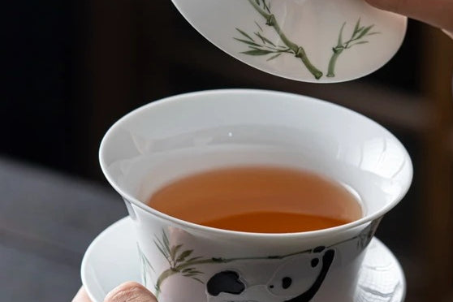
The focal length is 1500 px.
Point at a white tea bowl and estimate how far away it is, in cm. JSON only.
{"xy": [252, 262], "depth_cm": 46.0}
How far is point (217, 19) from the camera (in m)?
0.468
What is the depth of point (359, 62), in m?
0.488
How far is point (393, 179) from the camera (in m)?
0.498
